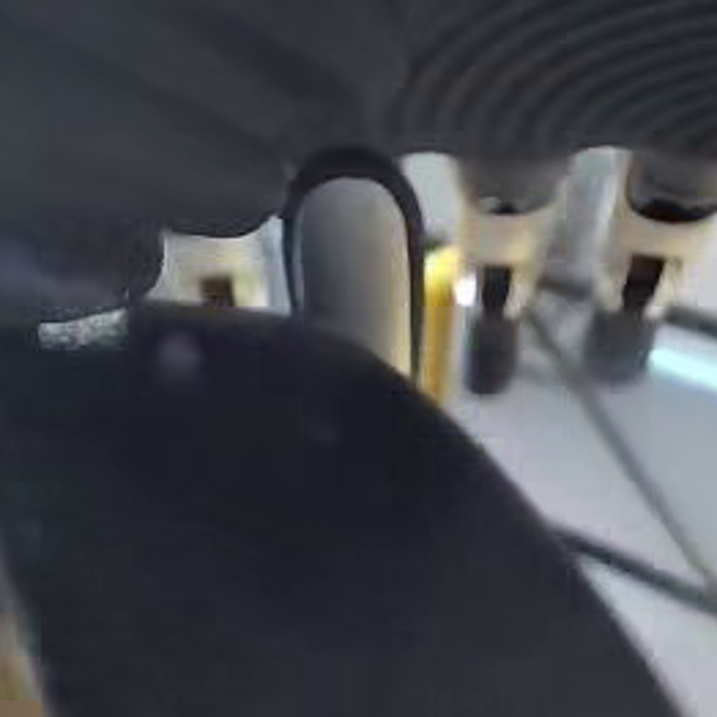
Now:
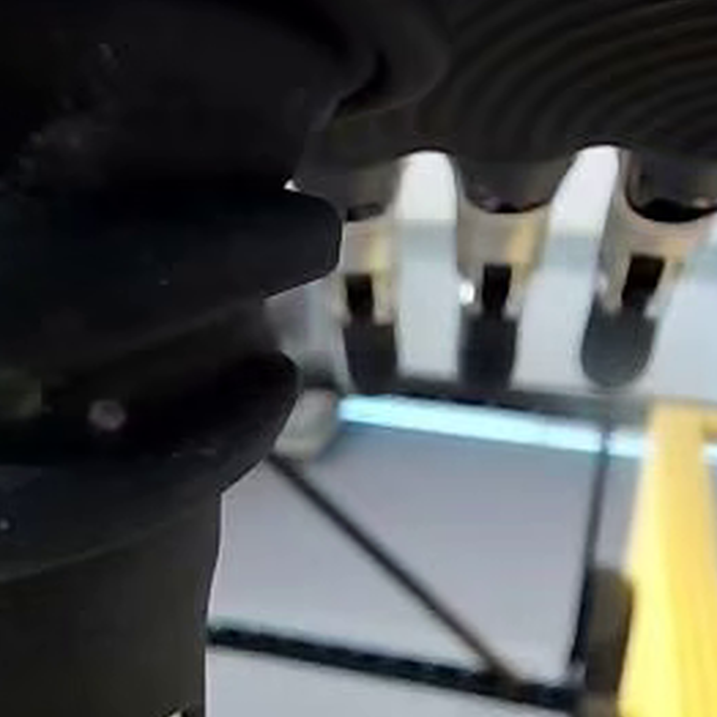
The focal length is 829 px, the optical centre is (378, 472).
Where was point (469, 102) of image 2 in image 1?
on the gripper
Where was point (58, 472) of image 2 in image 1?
on the gripper
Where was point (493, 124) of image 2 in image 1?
on the gripper
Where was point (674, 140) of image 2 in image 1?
on the gripper
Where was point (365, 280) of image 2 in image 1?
on the gripper
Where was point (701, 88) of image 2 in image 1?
on the gripper
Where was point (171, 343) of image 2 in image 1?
on the gripper
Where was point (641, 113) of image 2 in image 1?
on the gripper
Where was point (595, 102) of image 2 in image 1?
on the gripper
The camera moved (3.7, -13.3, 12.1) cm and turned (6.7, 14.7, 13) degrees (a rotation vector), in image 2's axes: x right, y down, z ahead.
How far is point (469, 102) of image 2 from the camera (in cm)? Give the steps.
Match in image 1: it moves with the camera, so can't triangulate
Depth by eye: about 8.5 cm
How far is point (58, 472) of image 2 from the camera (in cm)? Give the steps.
Match in image 1: it moves with the camera, so can't triangulate
Depth by eye: about 5.9 cm
